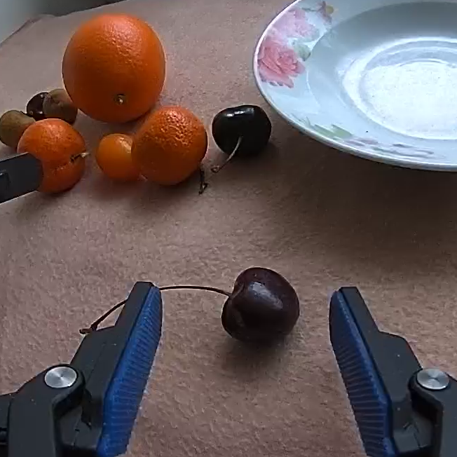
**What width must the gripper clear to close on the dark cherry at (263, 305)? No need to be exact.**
1 inch

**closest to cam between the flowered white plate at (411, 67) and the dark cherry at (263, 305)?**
the dark cherry

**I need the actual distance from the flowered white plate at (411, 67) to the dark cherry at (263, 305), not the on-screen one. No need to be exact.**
6 inches

